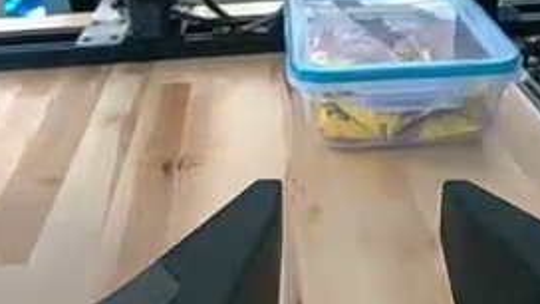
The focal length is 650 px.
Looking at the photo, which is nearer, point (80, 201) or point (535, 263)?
point (535, 263)

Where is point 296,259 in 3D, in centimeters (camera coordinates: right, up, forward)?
(1.8, -6.8, 41.8)

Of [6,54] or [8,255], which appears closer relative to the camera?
[8,255]

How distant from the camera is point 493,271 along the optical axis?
8.4 cm

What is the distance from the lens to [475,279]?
91mm

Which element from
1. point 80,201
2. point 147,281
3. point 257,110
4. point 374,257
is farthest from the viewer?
point 257,110

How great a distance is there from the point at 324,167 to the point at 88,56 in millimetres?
346

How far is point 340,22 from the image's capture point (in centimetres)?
64.0

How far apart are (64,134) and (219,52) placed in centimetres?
20.8

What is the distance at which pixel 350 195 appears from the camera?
1.559 feet

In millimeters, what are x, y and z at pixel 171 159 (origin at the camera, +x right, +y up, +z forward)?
(-79, -6, 535)

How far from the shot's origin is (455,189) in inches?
4.06

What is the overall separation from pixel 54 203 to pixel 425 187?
276mm

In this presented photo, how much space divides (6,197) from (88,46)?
26.2 cm

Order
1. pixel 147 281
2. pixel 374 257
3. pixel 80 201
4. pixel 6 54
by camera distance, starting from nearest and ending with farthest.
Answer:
pixel 147 281 → pixel 374 257 → pixel 80 201 → pixel 6 54

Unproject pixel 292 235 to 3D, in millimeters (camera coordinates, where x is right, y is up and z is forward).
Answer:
(16, -56, 441)

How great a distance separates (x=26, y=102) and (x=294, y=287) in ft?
1.248

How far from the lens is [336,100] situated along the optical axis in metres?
0.497

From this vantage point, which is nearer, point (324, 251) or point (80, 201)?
point (324, 251)

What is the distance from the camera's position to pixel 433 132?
1.698 feet

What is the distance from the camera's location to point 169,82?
0.668 metres

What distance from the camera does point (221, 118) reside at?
23.28 inches

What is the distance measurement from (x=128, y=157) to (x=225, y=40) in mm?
230
